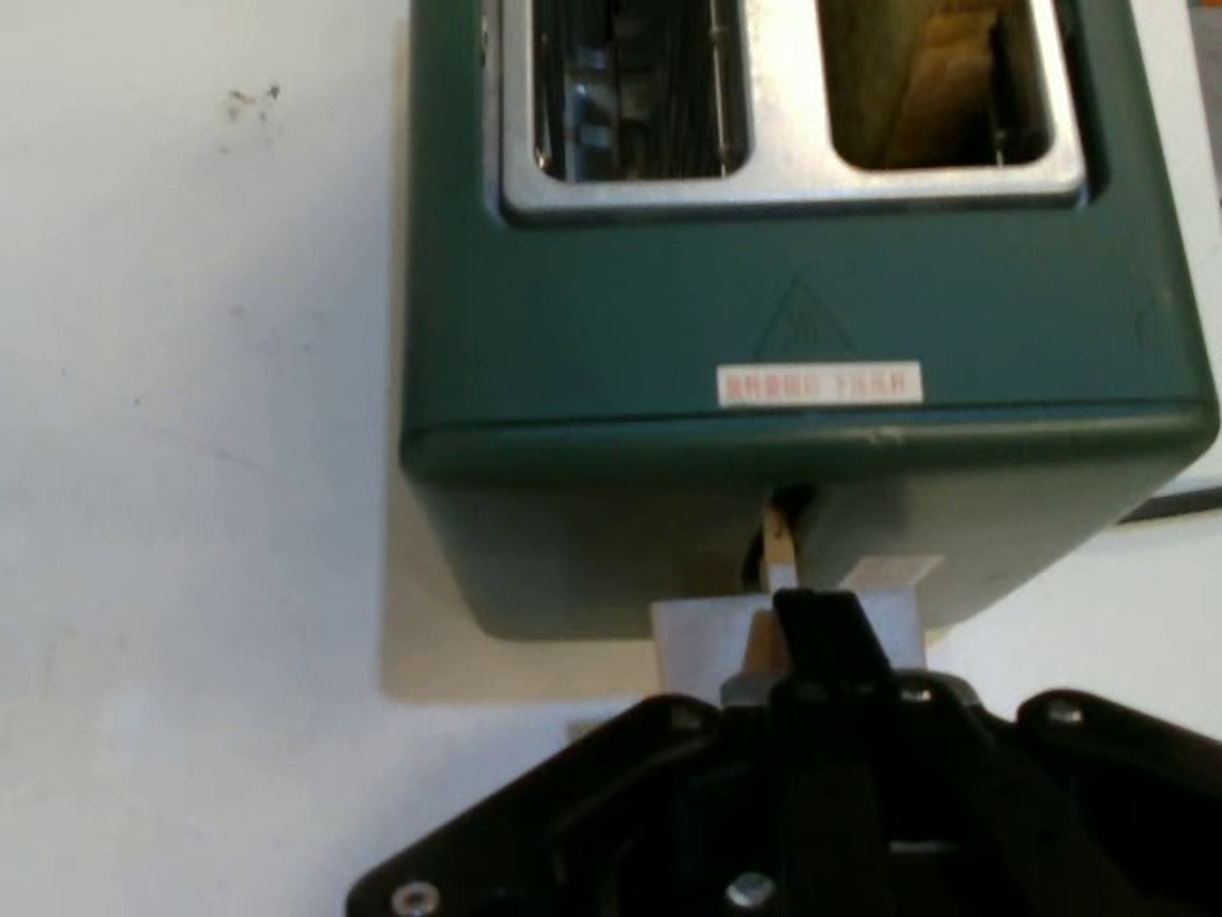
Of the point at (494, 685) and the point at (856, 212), the point at (494, 685) is lower.
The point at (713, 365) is 15.9 cm above the table.
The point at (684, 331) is 15.9 cm above the table.
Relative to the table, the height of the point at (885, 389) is 15.9 cm.
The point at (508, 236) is 15.8 cm above the table.
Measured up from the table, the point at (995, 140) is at 14.1 cm.
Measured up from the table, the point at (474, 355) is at 15.8 cm.
